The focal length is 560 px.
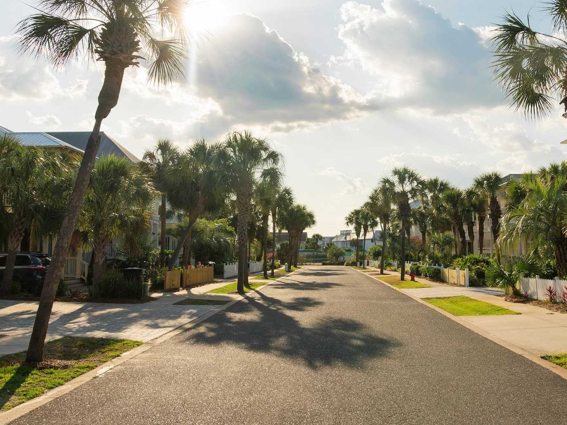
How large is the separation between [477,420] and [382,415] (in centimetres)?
106

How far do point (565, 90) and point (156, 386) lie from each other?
28.7 feet

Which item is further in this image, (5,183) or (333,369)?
(5,183)

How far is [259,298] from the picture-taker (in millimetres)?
24410

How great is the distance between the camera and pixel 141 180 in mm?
25899

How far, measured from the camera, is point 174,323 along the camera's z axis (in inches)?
606

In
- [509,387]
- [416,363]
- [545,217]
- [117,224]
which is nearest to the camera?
[509,387]

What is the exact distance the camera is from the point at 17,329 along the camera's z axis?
13540mm

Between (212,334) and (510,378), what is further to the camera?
(212,334)

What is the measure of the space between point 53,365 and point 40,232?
52.8ft

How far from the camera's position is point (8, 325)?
46.9ft

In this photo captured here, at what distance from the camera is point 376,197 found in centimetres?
5056

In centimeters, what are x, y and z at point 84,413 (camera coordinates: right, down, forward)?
(-231, 233, 675)

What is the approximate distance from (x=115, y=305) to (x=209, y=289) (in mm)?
8164

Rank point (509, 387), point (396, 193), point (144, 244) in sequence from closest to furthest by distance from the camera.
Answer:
point (509, 387), point (144, 244), point (396, 193)

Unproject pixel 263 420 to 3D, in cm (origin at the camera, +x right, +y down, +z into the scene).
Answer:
(-22, 233, 645)

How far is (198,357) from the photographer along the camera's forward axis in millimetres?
10486

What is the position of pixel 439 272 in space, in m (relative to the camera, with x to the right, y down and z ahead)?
(10.66, 4.09, 38.35)

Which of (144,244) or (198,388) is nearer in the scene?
(198,388)

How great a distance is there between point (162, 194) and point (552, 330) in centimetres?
2146

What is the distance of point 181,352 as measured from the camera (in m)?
11.0

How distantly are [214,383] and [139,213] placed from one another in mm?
18721

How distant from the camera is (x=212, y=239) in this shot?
43.6 metres
